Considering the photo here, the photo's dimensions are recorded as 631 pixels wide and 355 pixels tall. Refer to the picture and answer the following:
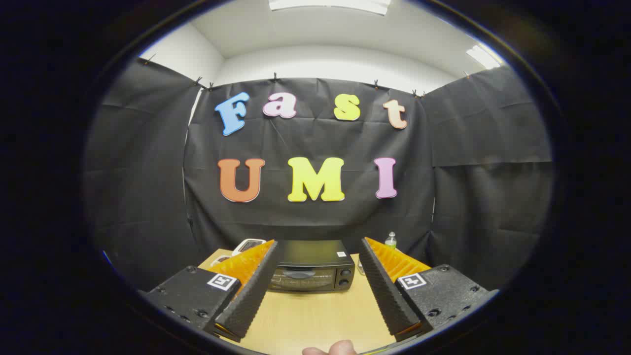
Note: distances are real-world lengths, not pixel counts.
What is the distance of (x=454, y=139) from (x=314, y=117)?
3.320 feet

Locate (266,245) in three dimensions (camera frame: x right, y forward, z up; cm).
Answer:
(-4.8, 12.9, -6.3)

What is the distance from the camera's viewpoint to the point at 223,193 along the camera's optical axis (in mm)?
869

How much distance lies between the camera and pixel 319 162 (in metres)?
0.99

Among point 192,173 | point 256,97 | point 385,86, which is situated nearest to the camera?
point 192,173

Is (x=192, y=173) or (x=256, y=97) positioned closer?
(x=192, y=173)

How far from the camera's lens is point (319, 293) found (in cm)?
47.1

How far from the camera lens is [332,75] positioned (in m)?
1.03

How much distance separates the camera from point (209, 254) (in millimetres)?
819

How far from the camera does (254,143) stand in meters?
0.93

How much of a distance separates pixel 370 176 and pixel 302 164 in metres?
0.44

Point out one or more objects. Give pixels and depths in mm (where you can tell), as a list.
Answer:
- black boxy toaster oven (311, 270): 447 mm
- pale wooden desk (315, 315)
- green cap (390, 240): 679 mm

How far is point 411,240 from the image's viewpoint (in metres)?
0.98

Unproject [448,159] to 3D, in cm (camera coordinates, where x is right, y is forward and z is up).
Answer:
(91.8, 86.7, 20.1)

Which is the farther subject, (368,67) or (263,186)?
(368,67)

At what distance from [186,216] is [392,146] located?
153.6 centimetres

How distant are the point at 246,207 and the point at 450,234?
4.485 feet

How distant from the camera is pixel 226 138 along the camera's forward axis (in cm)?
89.9
